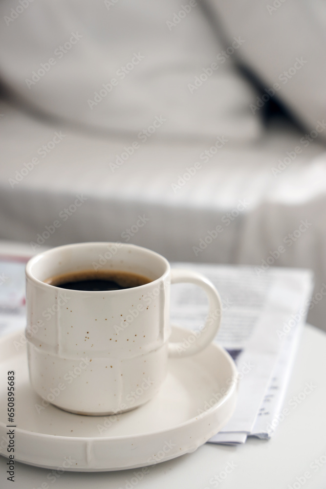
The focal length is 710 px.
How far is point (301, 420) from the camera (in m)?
0.41
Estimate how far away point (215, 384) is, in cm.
42.6
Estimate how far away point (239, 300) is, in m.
0.54
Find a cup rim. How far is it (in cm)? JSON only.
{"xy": [98, 244], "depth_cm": 43.1}
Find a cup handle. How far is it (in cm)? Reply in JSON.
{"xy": [209, 321], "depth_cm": 41.7}
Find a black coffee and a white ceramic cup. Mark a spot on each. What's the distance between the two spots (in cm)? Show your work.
Black coffee: pixel (97, 280), depth ≈ 42.7 cm
White ceramic cup: pixel (106, 329), depth ≈ 37.6 cm
Gap in the image plane ≈ 2.5 cm
Depth gap = 42.7 − 37.6 = 5.1 cm
Distance = √(gap in the image plane² + depth gap²) = √(2.5² + 5.1²) = 5.7 cm
